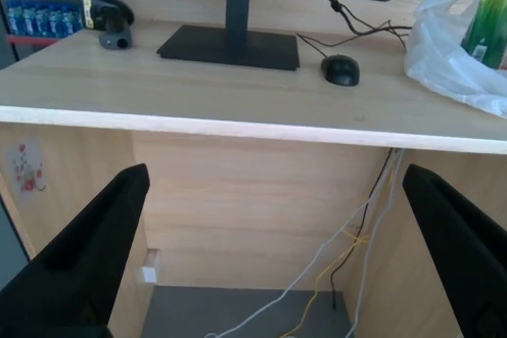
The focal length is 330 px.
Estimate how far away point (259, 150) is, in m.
0.87
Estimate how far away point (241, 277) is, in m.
1.21
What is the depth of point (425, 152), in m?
0.76
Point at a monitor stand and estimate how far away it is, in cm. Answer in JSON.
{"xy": [230, 45], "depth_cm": 54.9}
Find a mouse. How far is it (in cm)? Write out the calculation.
Pixel: (339, 67)
Edge pixels: (322, 70), (359, 70)
Size in pixels = 359 - 322 = 37 px
Physical size ≈ 5.1 cm
Distance = focal length × physical size / size in pixels = 330 × 5.1 / 37 = 45.5 cm
